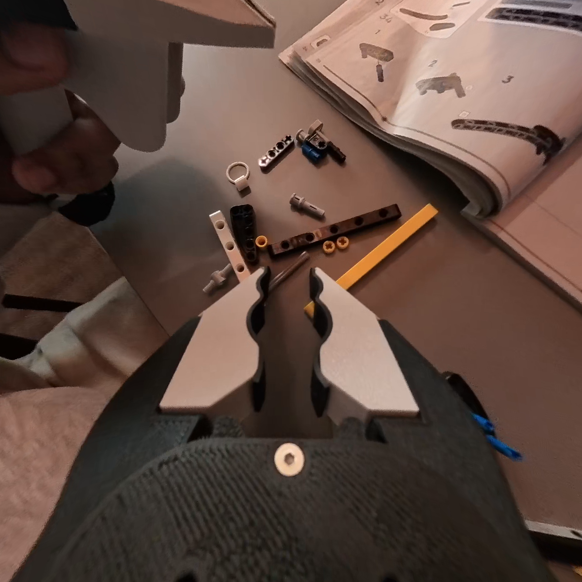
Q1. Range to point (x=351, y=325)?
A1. ~3.6 in

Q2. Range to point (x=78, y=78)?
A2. ~3.6 in

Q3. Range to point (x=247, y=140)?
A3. ~7.0 in

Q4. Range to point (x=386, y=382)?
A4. ~2.8 in

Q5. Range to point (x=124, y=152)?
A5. ~7.2 in

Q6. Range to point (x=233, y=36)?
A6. ~3.4 in

